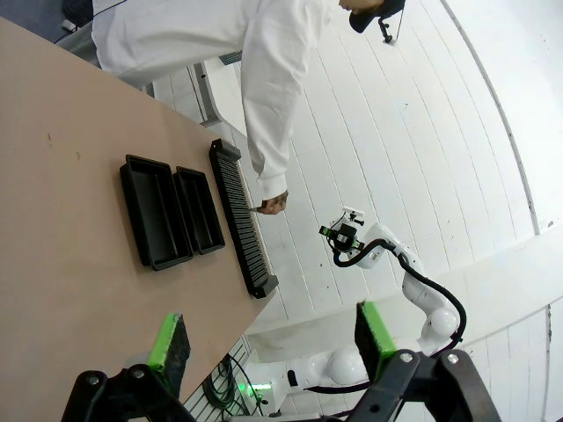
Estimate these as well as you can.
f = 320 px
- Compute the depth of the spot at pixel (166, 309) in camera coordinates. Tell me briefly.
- The depth is 0.49 meters.
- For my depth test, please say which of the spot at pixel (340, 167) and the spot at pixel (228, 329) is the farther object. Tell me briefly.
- I think the spot at pixel (340, 167).
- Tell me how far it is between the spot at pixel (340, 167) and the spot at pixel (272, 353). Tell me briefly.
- About 1.36 meters.
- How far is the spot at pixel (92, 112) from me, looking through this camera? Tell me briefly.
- Maybe 0.43 meters.
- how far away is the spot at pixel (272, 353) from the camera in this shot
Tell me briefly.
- Its depth is about 2.06 meters.
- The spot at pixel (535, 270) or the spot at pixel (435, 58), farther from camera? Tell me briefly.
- the spot at pixel (435, 58)
